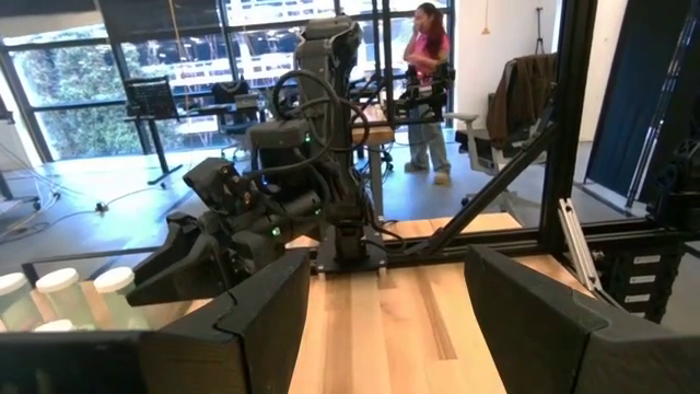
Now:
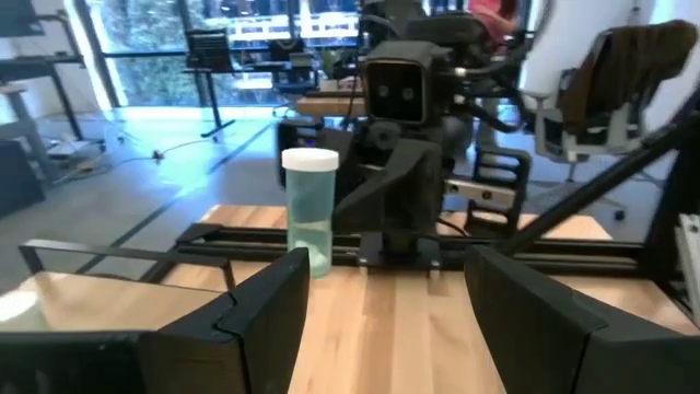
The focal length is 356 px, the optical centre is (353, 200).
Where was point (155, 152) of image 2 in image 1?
[99, 204]
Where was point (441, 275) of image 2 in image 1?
[388, 271]
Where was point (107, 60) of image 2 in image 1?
[36, 114]
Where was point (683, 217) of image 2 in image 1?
[561, 201]
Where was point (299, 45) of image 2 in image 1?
[243, 87]
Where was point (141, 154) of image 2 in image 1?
[82, 208]
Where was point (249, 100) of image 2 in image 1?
[195, 143]
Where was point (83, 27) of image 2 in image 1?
[6, 82]
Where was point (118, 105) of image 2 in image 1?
[50, 160]
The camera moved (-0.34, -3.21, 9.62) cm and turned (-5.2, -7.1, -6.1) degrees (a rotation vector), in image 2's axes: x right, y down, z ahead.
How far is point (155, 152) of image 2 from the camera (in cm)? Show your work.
Match in image 1: (99, 204)
Lens distortion: small
Corrected for the turn = (99, 204) rotated by (5.2, 7.1, 6.1) degrees = (162, 150)
Disparity in x = 162 − 155 = 7 px, too small to triangulate
Depth by eye ≈ 348.1 cm
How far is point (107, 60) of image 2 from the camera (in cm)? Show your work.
Match in image 1: (36, 114)
Lens distortion: small
Corrected for the turn = (36, 114) rotated by (5.2, 7.1, 6.1) degrees = (111, 60)
Disparity in x = 111 − 107 = 4 px, too small to triangulate
Depth by eye ≈ 434.1 cm
